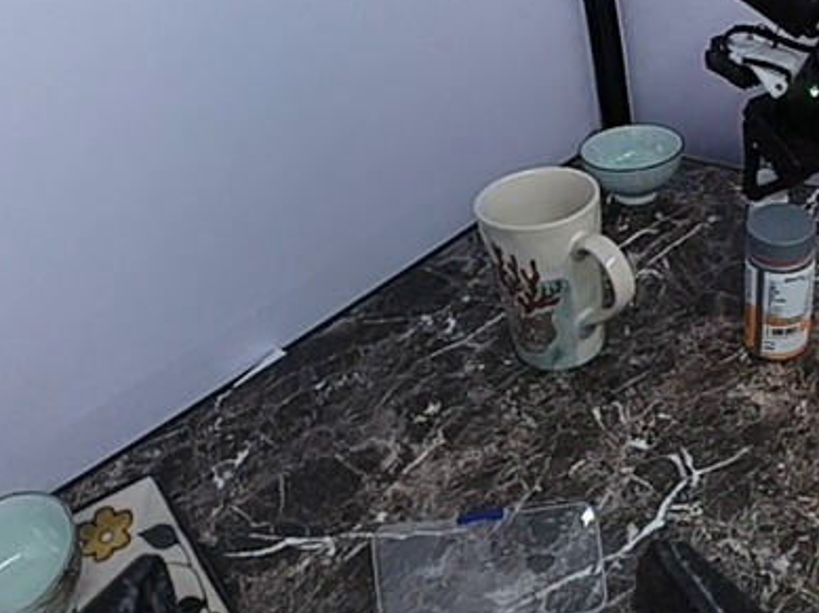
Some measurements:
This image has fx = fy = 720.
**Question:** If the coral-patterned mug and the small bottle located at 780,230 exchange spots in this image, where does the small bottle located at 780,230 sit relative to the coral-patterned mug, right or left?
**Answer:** Left.

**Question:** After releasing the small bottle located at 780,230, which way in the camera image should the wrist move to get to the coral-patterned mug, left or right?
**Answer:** Left.

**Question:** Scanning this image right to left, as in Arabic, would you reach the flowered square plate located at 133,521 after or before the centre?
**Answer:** After.

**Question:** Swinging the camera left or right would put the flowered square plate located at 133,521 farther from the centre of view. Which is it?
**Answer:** Right.

